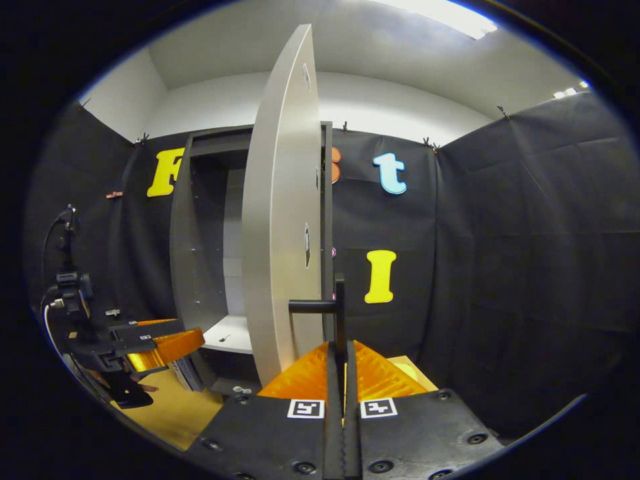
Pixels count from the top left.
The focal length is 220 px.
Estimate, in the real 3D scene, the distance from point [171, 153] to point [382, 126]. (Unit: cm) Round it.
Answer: 143 centimetres.
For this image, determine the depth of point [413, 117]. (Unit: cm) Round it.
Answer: 158 centimetres.
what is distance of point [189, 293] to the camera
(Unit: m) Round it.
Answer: 0.51 metres.
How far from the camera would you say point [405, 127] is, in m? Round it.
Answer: 1.41 metres.
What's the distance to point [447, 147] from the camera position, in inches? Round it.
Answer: 45 inches.
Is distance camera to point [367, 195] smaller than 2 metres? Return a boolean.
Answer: True
